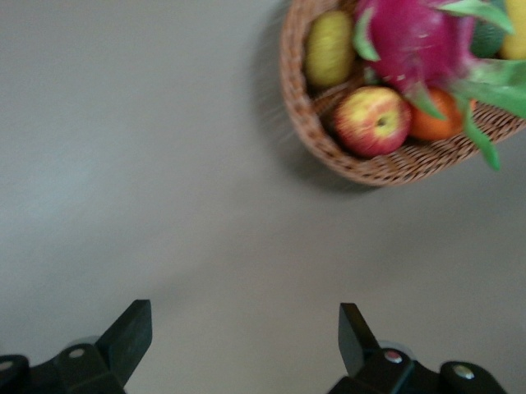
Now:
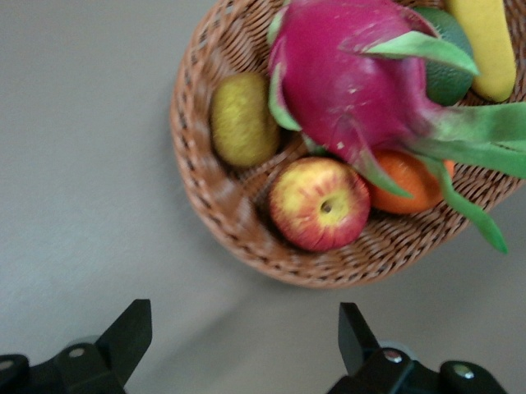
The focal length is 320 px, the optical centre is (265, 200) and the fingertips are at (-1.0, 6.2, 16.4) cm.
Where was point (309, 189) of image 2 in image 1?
[372, 106]
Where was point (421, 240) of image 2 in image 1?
[438, 160]
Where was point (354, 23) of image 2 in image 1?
out of view
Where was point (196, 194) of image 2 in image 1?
[289, 99]
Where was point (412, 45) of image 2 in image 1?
[472, 7]
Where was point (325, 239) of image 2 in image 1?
[375, 146]
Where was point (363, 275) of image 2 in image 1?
[394, 178]
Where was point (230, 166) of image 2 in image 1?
[310, 85]
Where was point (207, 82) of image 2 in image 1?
[306, 15]
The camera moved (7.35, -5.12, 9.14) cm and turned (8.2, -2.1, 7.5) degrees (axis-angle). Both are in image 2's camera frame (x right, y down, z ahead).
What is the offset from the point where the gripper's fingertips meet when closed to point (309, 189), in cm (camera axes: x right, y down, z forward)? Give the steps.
Match in image 1: (372, 106)
Lens distortion: small
Corrected for the turn = (372, 106) rotated by (-8.2, 2.1, -7.5) degrees = (371, 140)
Disparity in x = 371 - 309 = 62 px
Pixels from centre = 371 - 265 = 106 px
Depth = (focal length * move right - pixels from centre * move ahead) / disparity = (320 * 7.35 - 106 * 9.14) / 62 = (2352 - 968.84) / 62 = 1383.16 / 62 = 22.3 cm
Right of the camera = (x - centre x) * depth / focal length = (309 - 265) * 22.3 / 320 = 3.1 cm
Down from the camera = (y - centre y) * depth / focal length = (189 - 200) * 22.3 / 320 = -0.8 cm
Offset = (right, down, depth) - fingertips = (3.1, -0.8, 22.3) - (-1.0, 6.2, 16.4) = (4.1, -7.0, 5.9) cm
Between the fingers? no
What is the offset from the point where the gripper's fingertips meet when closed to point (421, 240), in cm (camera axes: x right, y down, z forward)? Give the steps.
Match in image 1: (438, 160)
Lens distortion: small
Corrected for the turn = (438, 160) rotated by (-8.2, 2.1, -7.5) degrees = (447, 182)
Disparity in y = 182 - 240 = -58 px
Pixels from centre = 182 - 200 = -18 px
Depth = (focal length * move down - pixels from centre * move ahead) / disparity = (320 * (-5.12) - (-18) * 9.14) / (-58) = (-1638.4 - (-164.52)) / (-58) = -1473.88 / (-58) = 25.4 cm
Right of the camera = (x - centre x) * depth / focal length = (421 - 265) * 25.4 / 320 = 12.4 cm
Down from the camera = (y - centre y) * depth / focal length = (240 - 200) * 25.4 / 320 = 3.2 cm
Offset = (right, down, depth) - fingertips = (12.4, 3.2, 25.4) - (-1.0, 6.2, 16.4) = (13.4, -3.0, 9.0) cm
Between the fingers? no
